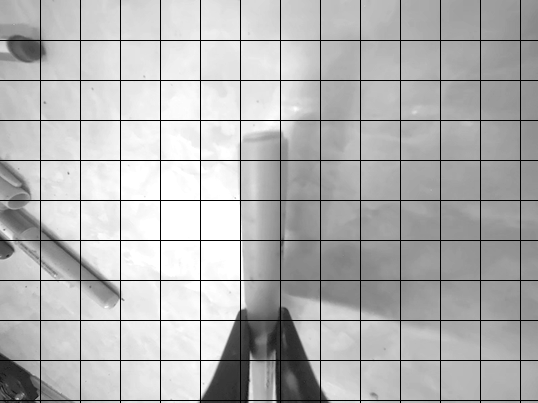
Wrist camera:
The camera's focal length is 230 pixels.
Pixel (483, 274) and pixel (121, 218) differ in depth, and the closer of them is pixel (483, 274).
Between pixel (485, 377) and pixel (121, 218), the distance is 0.182 meters.
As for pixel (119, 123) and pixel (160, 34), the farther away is pixel (119, 123).
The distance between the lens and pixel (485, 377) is 0.092 meters.
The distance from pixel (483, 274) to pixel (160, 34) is 0.141 meters.
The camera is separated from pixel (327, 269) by 0.096 meters.
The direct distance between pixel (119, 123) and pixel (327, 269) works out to 0.115 meters.
